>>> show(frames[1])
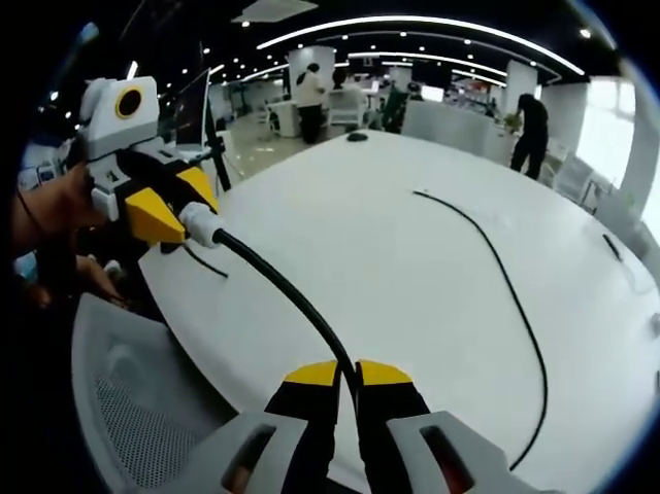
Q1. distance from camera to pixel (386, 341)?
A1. 25.9 cm

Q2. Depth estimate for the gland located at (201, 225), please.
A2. 9.9 cm

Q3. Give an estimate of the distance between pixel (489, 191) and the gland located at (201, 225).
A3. 75.3 cm

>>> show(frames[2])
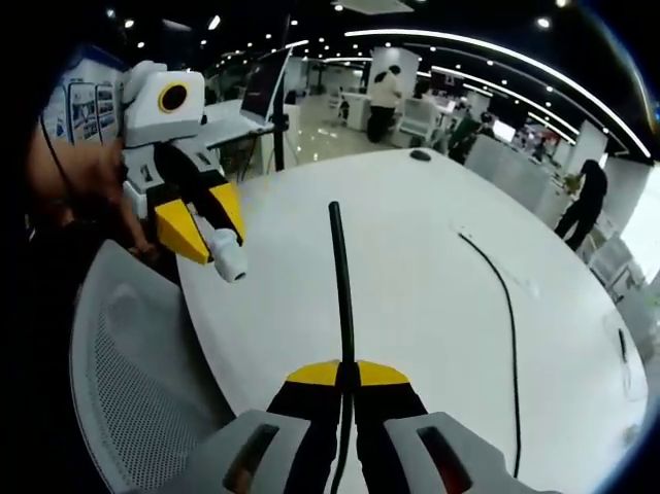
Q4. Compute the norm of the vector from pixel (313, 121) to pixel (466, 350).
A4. 478.2 cm

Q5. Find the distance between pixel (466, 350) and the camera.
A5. 28.1 cm

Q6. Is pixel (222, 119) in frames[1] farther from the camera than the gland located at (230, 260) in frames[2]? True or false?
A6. true

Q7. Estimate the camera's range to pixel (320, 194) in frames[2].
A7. 54.0 cm

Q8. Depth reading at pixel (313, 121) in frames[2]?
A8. 395.5 cm

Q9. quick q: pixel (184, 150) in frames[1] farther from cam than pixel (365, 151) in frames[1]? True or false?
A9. false

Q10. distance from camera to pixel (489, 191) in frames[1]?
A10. 56.4 cm

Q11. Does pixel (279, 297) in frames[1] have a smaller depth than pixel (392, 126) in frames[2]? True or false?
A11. true

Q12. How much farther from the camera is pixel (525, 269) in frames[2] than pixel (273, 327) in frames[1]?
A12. 15.7 cm

